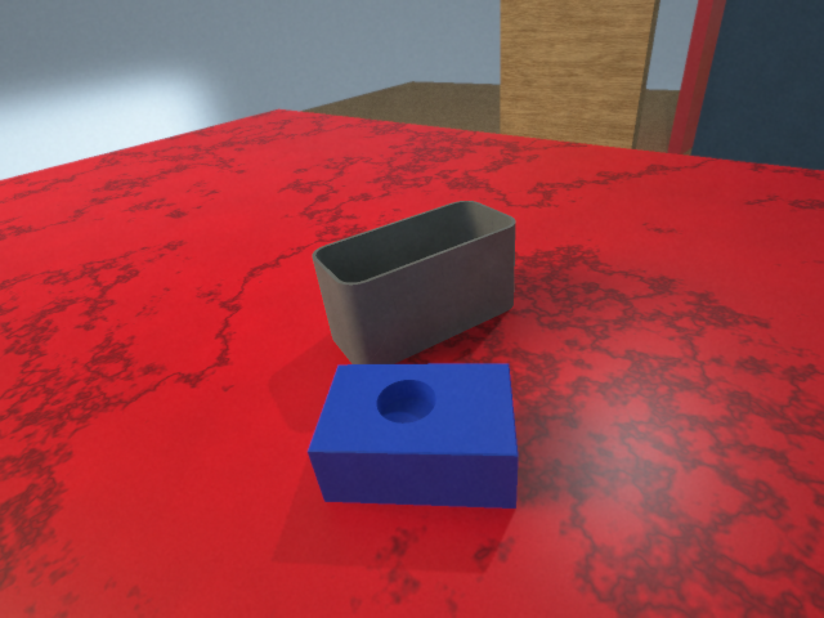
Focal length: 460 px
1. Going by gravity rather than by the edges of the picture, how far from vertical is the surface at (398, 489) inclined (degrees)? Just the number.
0
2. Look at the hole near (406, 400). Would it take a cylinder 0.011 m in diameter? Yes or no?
yes
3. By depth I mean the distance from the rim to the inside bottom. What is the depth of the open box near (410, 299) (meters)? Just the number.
0.051
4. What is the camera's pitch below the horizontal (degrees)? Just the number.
34
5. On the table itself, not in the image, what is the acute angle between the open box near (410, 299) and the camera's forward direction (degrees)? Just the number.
63
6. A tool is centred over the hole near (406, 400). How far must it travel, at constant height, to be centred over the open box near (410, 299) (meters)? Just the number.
0.096
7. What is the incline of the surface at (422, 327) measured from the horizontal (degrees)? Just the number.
90
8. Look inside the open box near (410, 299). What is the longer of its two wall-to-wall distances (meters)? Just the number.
0.101
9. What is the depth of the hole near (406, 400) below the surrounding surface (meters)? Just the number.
0.010
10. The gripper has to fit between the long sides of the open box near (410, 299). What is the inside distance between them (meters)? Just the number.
0.046
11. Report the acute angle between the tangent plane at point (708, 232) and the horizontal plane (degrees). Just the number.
0
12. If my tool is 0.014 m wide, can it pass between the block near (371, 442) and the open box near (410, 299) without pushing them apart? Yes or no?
yes
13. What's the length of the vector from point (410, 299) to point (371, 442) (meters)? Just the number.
0.084
